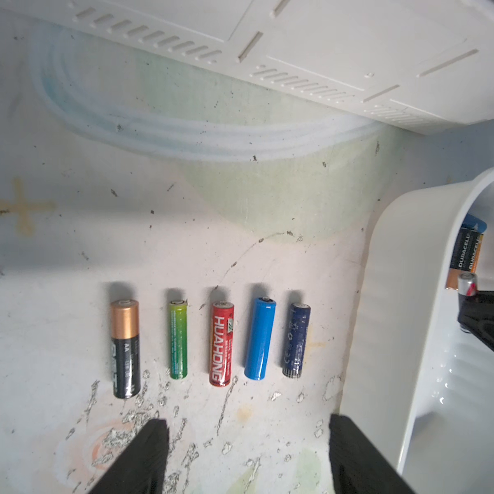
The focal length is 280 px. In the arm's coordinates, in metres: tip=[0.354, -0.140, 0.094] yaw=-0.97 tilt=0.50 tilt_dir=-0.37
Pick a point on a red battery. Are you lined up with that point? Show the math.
Red battery: pixel (222, 326)
Going straight down, the gripper lands at: (194, 325)
Gap right in the picture ~ 0.014 m
Gap up in the picture ~ 0.001 m
Picture right, in the arm's axes = (cos(yaw), sin(yaw)) = (cos(-0.97), sin(-0.97)) = (0.565, -0.825)
Picture up, in the arm's axes = (-sin(yaw), cos(yaw)) = (0.825, 0.565)
Move = gap right * picture right + gap up * picture up = 0.014 * (0.565, -0.825) + 0.001 * (0.825, 0.565) = (0.009, -0.011) m
New position = tip + move = (0.354, -0.140) + (0.009, -0.011) = (0.363, -0.151) m
Distance to move = sqrt(0.009**2 + (-0.011)**2) = 0.014 m
Lined up (within 0.02 m)? 0.014 < 0.02, so yes
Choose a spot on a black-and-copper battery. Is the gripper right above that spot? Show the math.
Black-and-copper battery: pixel (126, 364)
Going straight down, the gripper lands at: (194, 325)
Gap right in the picture ~ -0.039 m
Gap up in the picture ~ -0.009 m
Picture right, in the arm's axes = (cos(yaw), sin(yaw)) = (cos(-0.97), sin(-0.97)) = (0.565, -0.825)
Picture up, in the arm's axes = (-sin(yaw), cos(yaw)) = (0.825, 0.565)
Move = gap right * picture right + gap up * picture up = -0.039 * (0.565, -0.825) + (-0.009) * (0.825, 0.565) = (-0.029, 0.027) m
New position = tip + move = (0.354, -0.140) + (-0.029, 0.027) = (0.325, -0.113) m
Distance to move = sqrt((-0.029)**2 + 0.027**2) = 0.040 m
Lined up (within 0.02 m)? 0.040 >= 0.02, so no
